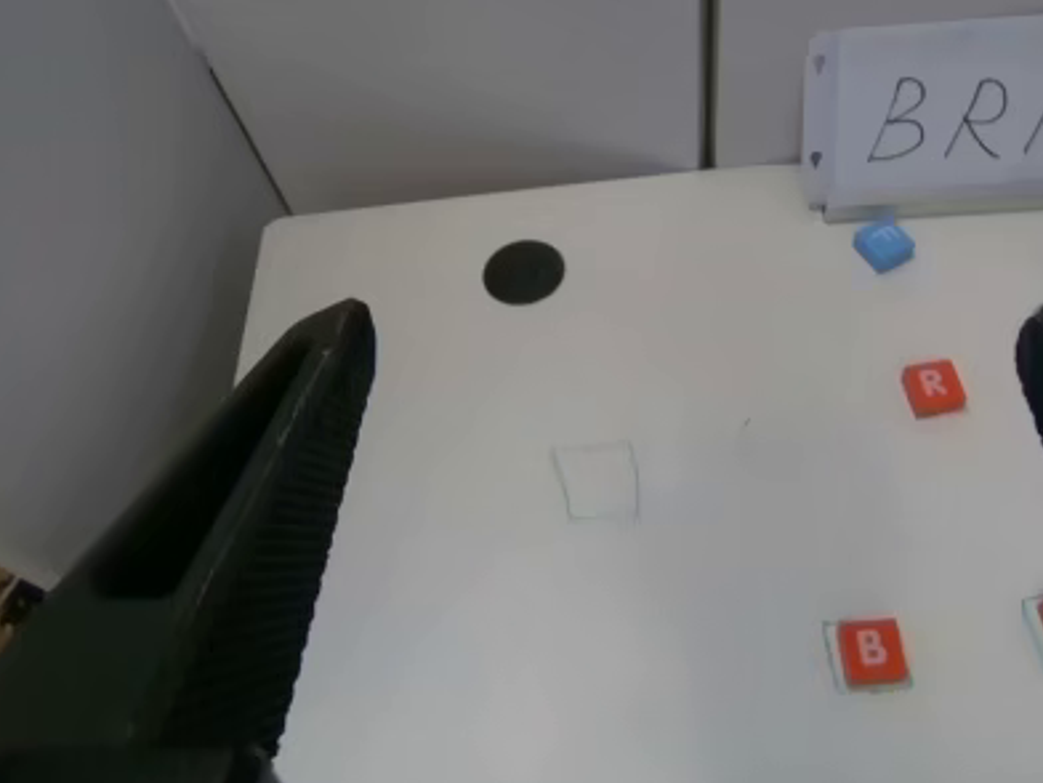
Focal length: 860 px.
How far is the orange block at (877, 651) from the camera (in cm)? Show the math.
True size ≈ 3.3 cm
Opposite edges: (838, 656), (902, 648)
Apparent size = sqrt((902 - 838)^2 + (656 - 648)^2) = 64 px
Depth = focal length * true size / apparent size = 860 * 3.3 / 64 = 44.3 cm
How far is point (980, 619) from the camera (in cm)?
46.3
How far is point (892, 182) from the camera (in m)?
0.61
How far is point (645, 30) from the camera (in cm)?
55.6
